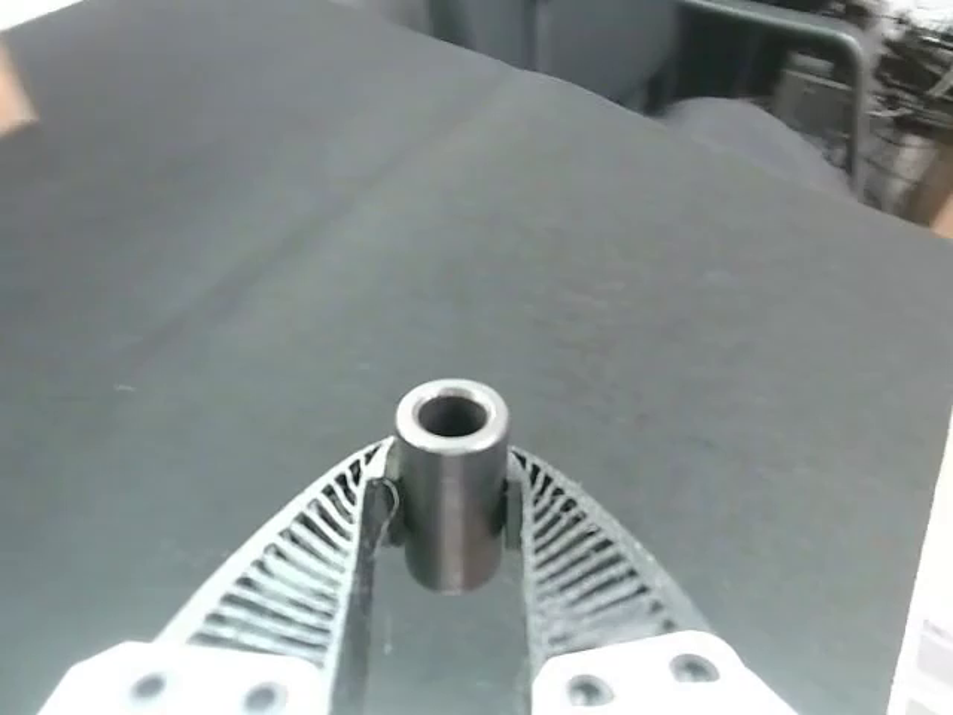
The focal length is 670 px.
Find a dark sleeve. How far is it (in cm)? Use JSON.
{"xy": [450, 507], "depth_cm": 11.7}
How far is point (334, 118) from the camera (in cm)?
42.1
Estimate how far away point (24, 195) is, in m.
0.352
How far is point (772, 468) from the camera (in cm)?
26.9
